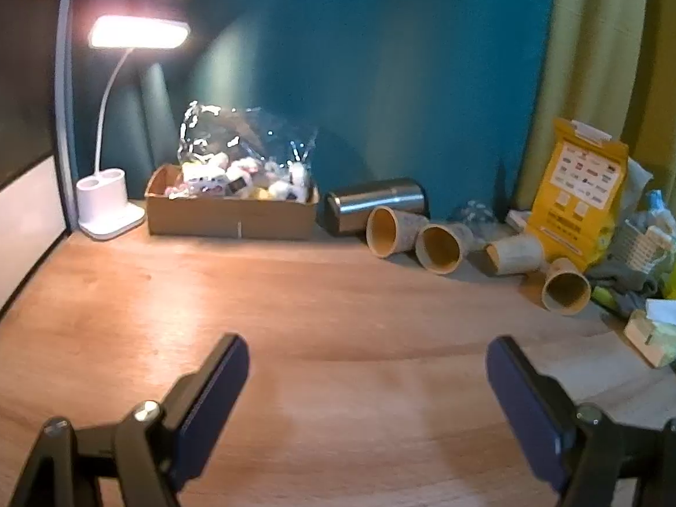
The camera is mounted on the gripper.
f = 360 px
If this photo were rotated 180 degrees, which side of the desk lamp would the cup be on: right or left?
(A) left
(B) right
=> A
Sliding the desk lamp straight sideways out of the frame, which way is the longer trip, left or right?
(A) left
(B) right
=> B
